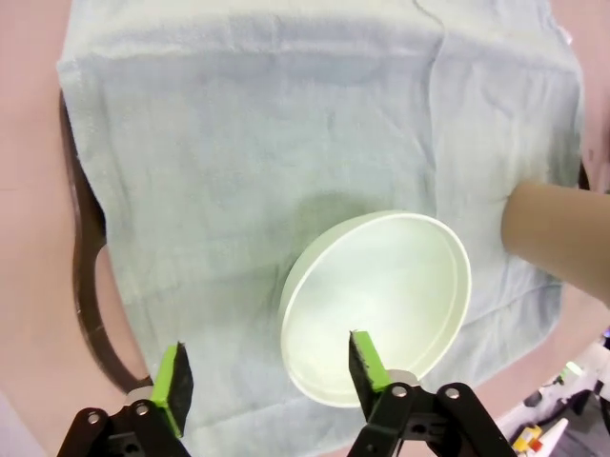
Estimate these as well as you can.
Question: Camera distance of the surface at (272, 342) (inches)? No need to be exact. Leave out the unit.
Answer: 8

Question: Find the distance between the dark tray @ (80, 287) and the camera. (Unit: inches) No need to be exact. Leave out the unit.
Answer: 6

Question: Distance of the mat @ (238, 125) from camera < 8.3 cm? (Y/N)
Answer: N

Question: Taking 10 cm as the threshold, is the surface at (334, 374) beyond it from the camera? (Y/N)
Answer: Y

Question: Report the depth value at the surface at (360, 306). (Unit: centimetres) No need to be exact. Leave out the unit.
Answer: 22

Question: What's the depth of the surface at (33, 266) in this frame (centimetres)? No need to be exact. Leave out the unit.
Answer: 16

